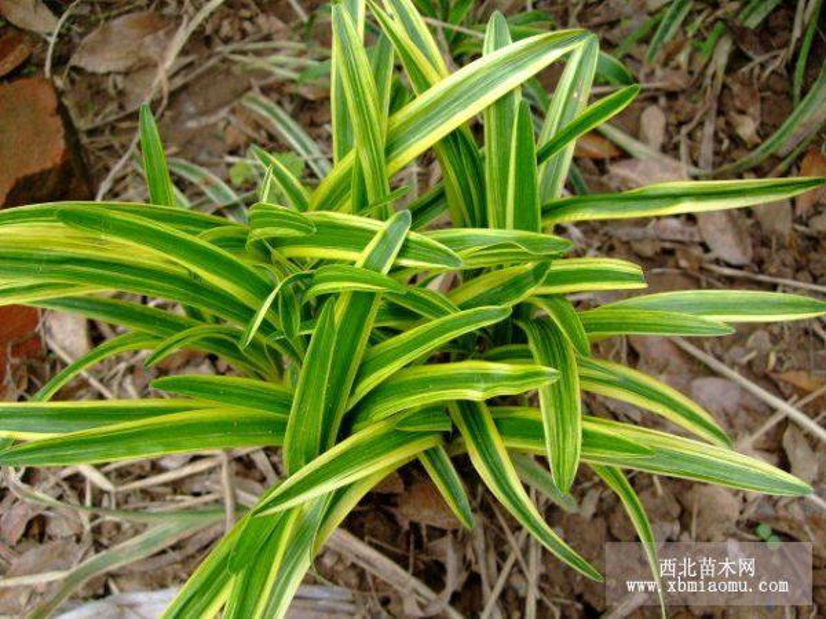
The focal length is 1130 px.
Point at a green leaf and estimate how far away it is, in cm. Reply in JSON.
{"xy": [453, 105], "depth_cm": 55.3}
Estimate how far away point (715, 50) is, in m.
0.770
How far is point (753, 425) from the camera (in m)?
0.680
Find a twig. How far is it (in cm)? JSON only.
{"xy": [178, 472], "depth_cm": 65.7}
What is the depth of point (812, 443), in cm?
67.1
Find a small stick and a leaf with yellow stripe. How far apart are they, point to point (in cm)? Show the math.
Small stick: pixel (753, 388), depth ≈ 67.9 cm
Leaf with yellow stripe: pixel (508, 480), depth ≈ 53.8 cm
Difference in the image plane ≈ 16.2 cm
Depth difference = 67.9 − 53.8 = 14.1 cm
Total distance = √(difference in the image plane² + depth difference²) = √(16.2² + 14.1²) = 21.5 cm
